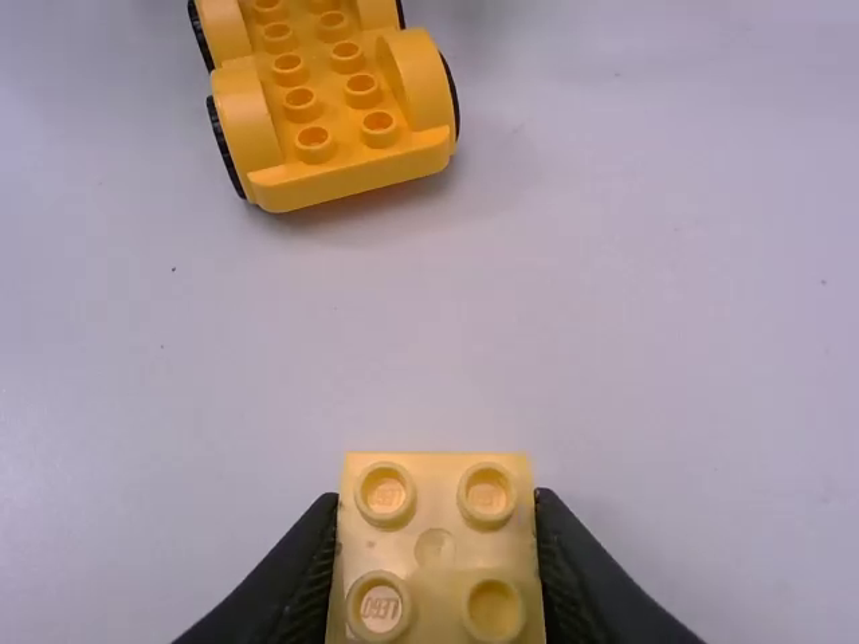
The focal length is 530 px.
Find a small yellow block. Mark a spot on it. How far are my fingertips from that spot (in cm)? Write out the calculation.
Where the fingertips would meet: at (434, 521), depth ~ 9.5 cm
Small yellow block: at (436, 544), depth ~ 8.1 cm
Ahead = object depth - fingertip depth = 8.1 - 9.5 = -1.4 cm
Right of the fingertips ~ 0.0 cm
Down from the fingertips ~ -0.1 cm
Distance = sqrt(ahead**2 + right**2 + down**2) = sqrt((-1.4)**2 + 0.0**2 + (-0.1)**2) = 1.4 cm
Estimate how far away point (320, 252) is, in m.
0.14
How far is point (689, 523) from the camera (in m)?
0.10
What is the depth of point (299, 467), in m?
0.11
